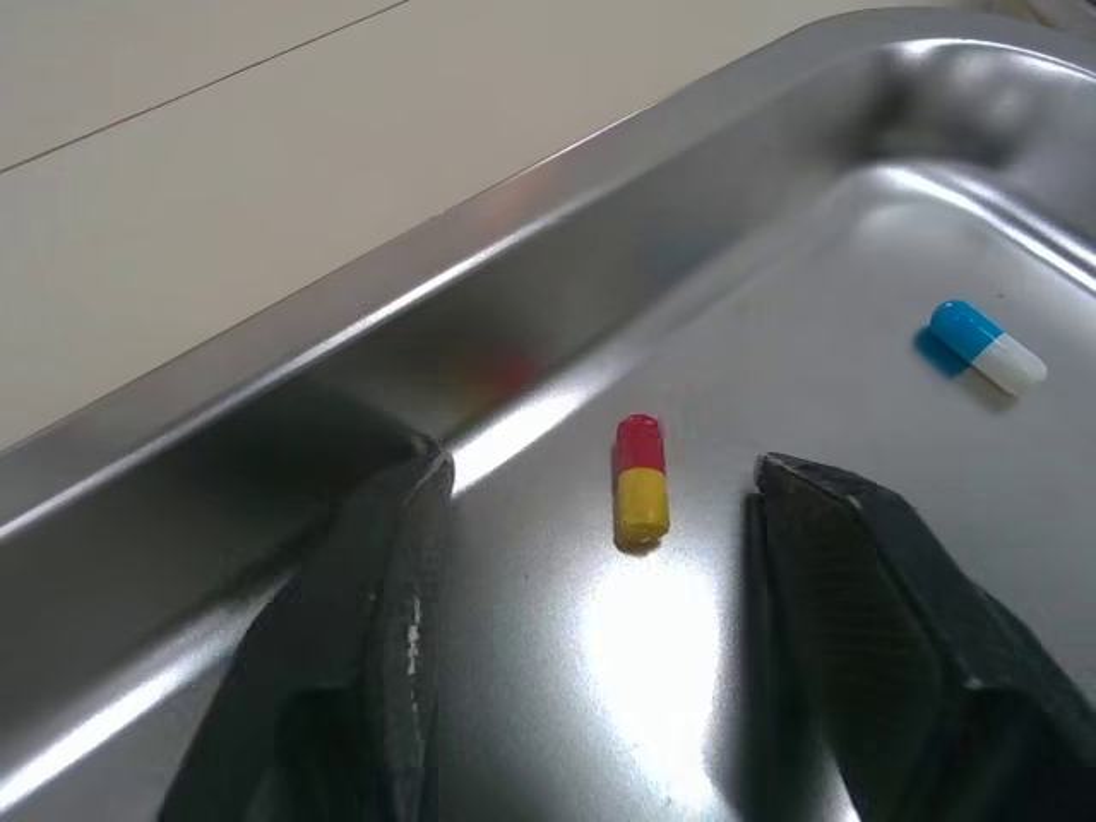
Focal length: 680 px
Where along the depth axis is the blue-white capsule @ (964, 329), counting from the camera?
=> The blue-white capsule @ (964, 329) sits about 11.7 cm away.
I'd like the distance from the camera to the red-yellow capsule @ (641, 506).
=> It's 10.0 cm away.
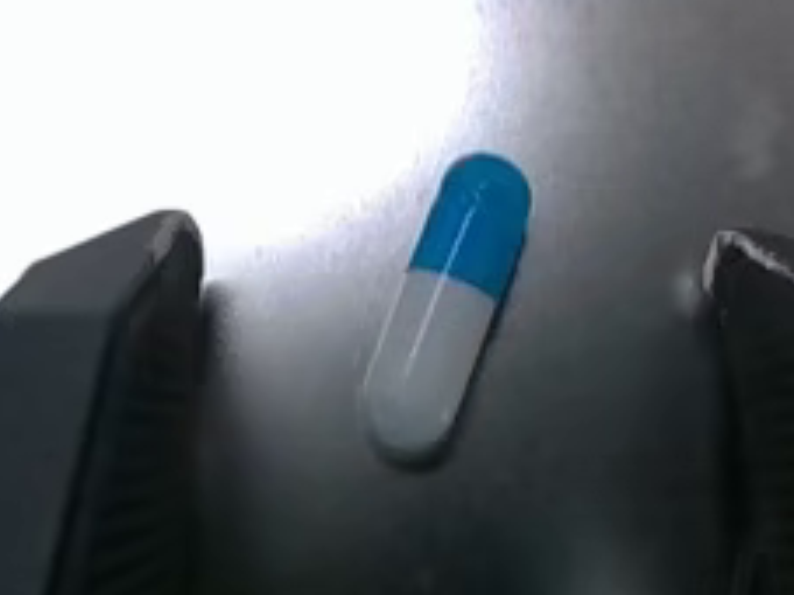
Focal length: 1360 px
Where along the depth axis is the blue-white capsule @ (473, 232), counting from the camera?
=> The blue-white capsule @ (473, 232) sits about 10.7 cm away.
